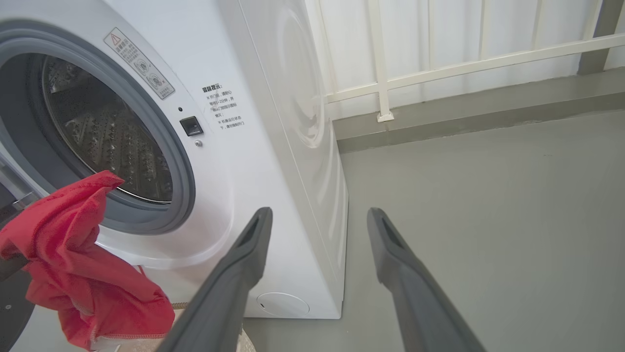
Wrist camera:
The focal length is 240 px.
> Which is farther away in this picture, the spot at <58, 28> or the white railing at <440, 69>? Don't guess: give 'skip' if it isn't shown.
Between the spot at <58, 28> and the white railing at <440, 69>, the greater distance from the camera belongs to the white railing at <440, 69>.
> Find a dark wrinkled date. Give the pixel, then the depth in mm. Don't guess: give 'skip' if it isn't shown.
skip
